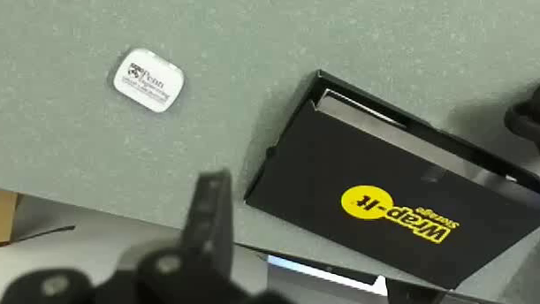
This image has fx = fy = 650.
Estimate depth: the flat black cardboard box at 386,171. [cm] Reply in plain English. The depth of the flat black cardboard box at 386,171 is 60.6 centimetres.
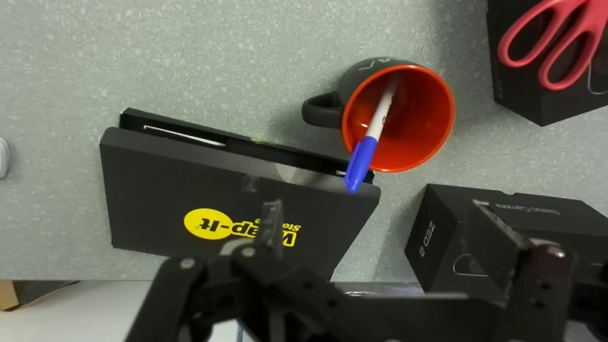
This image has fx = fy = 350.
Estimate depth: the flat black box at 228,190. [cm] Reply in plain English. The depth of the flat black box at 228,190 is 32.7 centimetres.
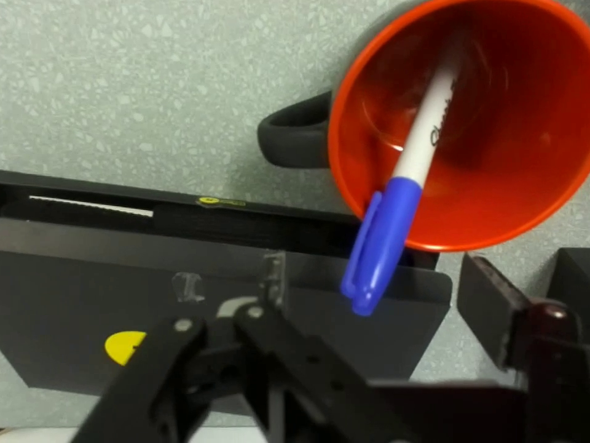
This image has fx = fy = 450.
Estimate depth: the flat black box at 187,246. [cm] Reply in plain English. The depth of the flat black box at 187,246 is 21.6 centimetres.
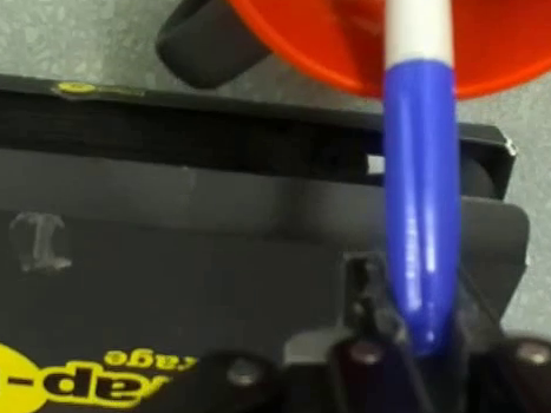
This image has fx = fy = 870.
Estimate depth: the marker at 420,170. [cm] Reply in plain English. The depth of the marker at 420,170 is 15.5 centimetres.
